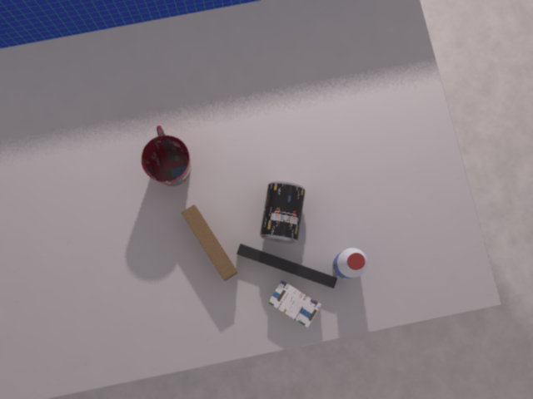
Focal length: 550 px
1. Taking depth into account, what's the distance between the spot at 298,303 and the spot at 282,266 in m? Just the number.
0.078
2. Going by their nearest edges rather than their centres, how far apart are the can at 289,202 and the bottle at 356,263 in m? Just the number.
0.080
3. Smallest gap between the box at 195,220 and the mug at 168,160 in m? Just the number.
0.054
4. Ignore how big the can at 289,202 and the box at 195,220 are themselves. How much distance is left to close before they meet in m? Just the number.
0.074
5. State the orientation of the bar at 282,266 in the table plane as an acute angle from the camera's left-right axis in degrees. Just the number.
19
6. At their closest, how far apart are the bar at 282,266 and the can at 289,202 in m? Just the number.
0.024
